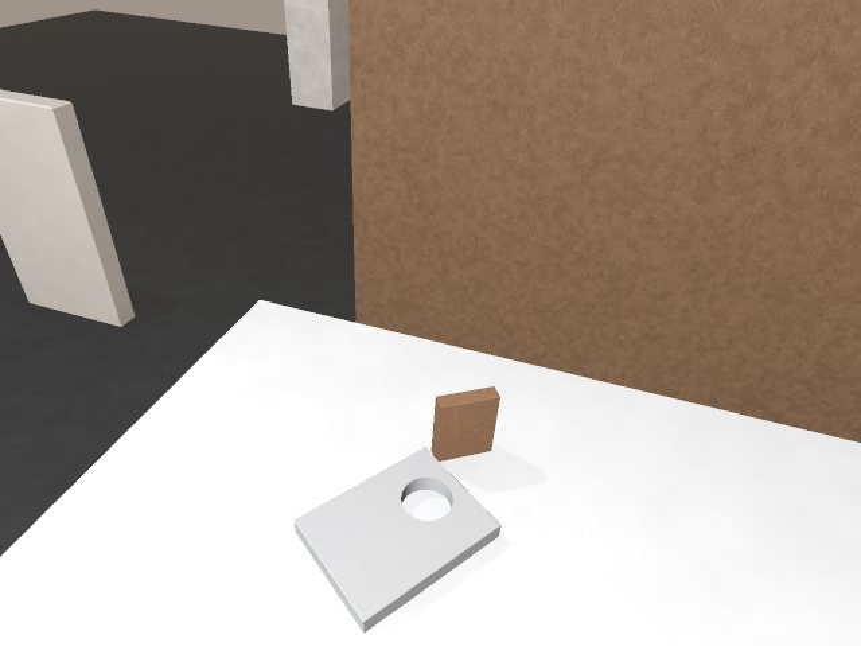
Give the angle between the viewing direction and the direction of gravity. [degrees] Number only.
54
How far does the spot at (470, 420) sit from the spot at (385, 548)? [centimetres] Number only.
11.7
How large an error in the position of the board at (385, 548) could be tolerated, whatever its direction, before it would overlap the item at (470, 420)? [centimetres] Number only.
0.5
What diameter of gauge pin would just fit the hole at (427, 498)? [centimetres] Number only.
3.8
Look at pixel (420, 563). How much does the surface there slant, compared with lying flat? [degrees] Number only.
0
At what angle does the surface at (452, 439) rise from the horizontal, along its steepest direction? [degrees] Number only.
90
